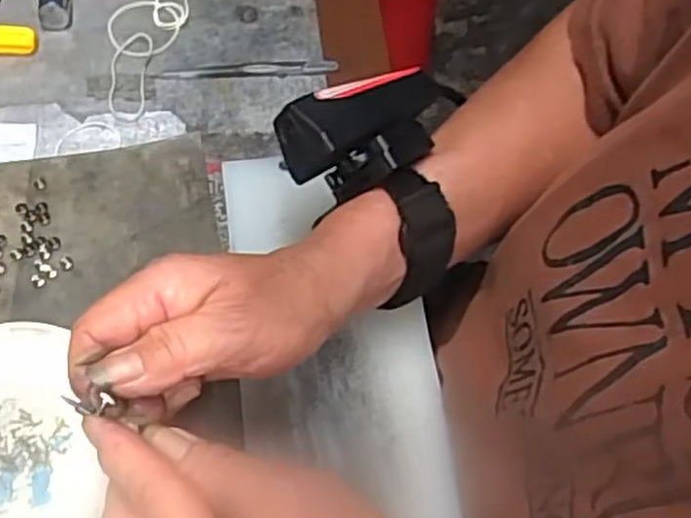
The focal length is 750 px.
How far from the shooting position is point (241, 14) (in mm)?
485

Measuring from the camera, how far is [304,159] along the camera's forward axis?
0.323 m

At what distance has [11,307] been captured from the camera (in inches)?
14.55

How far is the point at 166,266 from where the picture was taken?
0.273 meters

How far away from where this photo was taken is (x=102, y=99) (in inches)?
17.56

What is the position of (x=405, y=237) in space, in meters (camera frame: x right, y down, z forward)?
(0.022, -0.008, 0.324)

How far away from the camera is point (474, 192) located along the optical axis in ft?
1.115

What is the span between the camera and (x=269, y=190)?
1.350 ft

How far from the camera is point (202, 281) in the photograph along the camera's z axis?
270 millimetres

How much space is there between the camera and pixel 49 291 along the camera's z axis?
1.233ft
